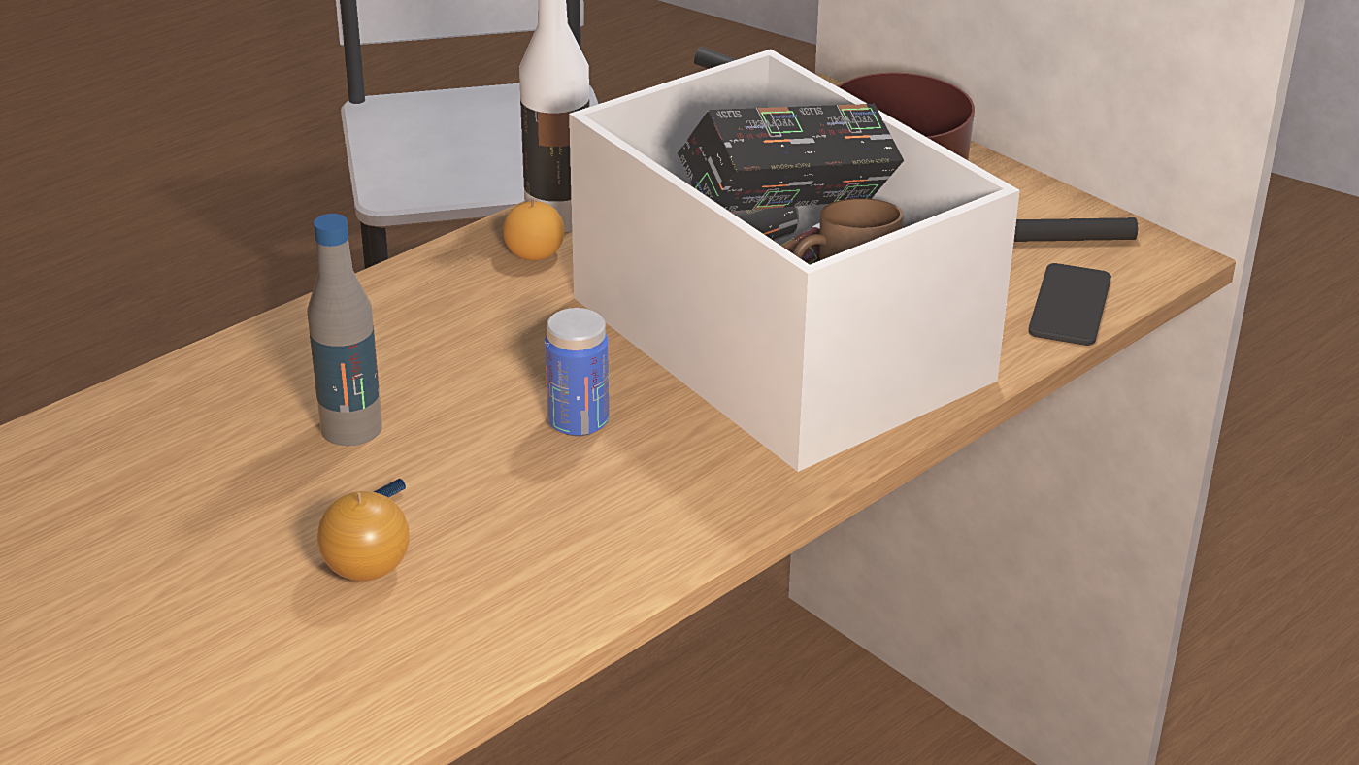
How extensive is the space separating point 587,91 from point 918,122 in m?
0.447

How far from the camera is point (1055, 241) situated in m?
2.286

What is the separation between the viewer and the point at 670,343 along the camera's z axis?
6.704ft

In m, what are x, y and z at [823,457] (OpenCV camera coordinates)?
(0.138, 0.072, 1.942)

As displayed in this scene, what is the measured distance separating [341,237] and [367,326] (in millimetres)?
97

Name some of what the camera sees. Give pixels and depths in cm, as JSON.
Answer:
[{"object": "bottle", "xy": [343, 342], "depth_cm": 188.9}, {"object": "box", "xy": [789, 155], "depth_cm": 195.7}]

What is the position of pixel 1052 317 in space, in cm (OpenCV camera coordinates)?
(39.3, -6.8, 213.9)

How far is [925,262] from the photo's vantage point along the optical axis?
1897mm

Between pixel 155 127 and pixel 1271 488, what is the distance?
8.108 ft

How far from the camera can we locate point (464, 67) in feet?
15.338

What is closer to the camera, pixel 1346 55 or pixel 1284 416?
pixel 1284 416

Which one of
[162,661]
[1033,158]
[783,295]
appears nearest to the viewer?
[162,661]

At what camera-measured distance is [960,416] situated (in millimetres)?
2004

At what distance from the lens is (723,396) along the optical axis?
6.539 feet

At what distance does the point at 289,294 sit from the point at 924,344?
2.148 meters

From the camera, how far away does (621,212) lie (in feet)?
6.675

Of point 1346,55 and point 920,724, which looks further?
point 1346,55

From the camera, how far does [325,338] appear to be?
74.33 inches
